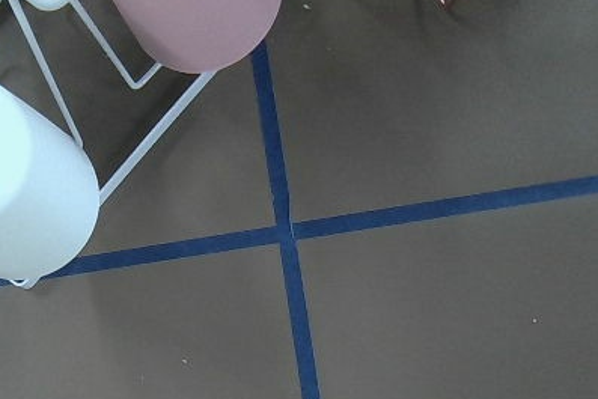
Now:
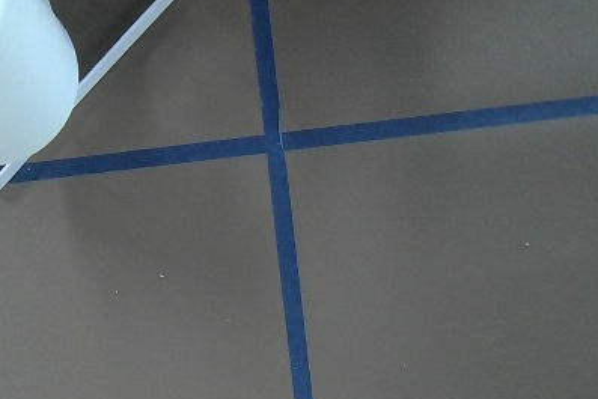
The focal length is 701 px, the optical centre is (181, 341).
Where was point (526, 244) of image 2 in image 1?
[533, 320]
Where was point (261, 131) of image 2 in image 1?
[273, 223]
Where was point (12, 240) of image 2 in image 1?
[45, 331]
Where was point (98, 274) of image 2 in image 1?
[125, 361]
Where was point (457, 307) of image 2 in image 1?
[468, 383]
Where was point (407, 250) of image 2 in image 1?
[417, 330]
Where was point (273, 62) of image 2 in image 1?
[282, 158]
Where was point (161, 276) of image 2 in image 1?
[184, 361]
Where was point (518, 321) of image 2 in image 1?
[529, 395]
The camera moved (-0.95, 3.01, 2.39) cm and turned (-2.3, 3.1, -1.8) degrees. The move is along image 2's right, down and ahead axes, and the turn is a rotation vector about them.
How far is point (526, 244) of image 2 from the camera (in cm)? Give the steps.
Same point in image 1: (533, 320)
Lens distortion: small
With the camera's turn undone = (533, 320) rotated by (2.3, -3.1, 1.8) degrees = (488, 303)
Disparity in y = 303 - 244 = 59 px
Pixels from centre = 303 - 341 = -38 px
Depth = (focal length * move down - pixels from centre * move ahead) / disparity = (701 * 3.01 - (-38) * 2.39) / 59 = (2110.01 - (-90.82)) / 59 = 2200.83 / 59 = 37.3 cm
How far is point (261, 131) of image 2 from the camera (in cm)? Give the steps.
Same point in image 1: (273, 223)
Lens distortion: small
With the camera's turn undone = (273, 223) rotated by (2.3, -3.1, 1.8) degrees = (239, 197)
Disparity in y = 197 - 131 = 66 px
Pixels from centre = 197 - 341 = -144 px
Depth = (focal length * move down - pixels from centre * move ahead) / disparity = (701 * 3.01 - (-144) * 2.39) / 66 = (2110.01 - (-344.16)) / 66 = 2454.17 / 66 = 37.2 cm
